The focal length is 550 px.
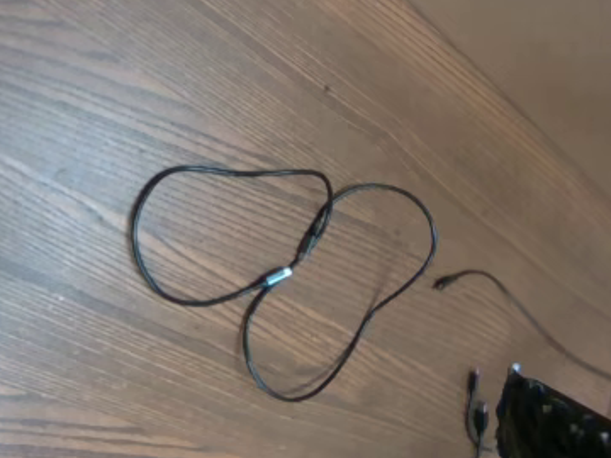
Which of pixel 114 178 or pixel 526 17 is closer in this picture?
pixel 114 178

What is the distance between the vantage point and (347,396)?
0.64m

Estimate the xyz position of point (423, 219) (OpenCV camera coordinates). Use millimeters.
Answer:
(140, -12, 693)

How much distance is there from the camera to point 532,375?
850 mm

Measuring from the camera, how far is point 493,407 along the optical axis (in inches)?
31.47

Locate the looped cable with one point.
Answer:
(280, 267)

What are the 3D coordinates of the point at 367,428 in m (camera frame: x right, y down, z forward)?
(0.069, 0.230, 0.660)

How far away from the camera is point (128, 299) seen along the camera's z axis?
0.47m

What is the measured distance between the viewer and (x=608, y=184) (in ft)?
2.98

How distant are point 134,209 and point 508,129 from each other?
1.770 feet

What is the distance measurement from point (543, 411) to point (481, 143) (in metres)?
0.70

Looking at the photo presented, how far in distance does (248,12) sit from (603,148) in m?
0.56

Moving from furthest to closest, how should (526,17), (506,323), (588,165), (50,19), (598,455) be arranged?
(588,165) > (506,323) > (526,17) > (50,19) > (598,455)

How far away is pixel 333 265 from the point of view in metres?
0.61

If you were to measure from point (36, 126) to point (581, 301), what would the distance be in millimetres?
835

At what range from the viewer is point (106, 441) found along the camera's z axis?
18.53 inches

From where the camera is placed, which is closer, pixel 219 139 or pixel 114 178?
pixel 114 178

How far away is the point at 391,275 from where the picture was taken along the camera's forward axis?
667 millimetres
